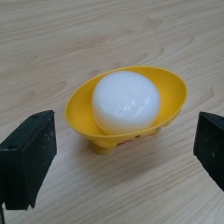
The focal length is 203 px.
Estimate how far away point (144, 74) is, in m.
0.223
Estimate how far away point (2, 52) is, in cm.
29.5
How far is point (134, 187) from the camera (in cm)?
20.6
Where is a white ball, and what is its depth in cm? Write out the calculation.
Position in the image: (125, 101)
Edges: (92, 108), (158, 95)
Span in the image = √((158 − 92)² + (108 − 95)²) = 67 px
True span ≈ 6.3 cm
Depth = focal length × true span ÷ span in the image = 203 × 6.3 ÷ 67 = 19.1 cm
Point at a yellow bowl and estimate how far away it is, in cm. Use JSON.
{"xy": [169, 93], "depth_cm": 21.9}
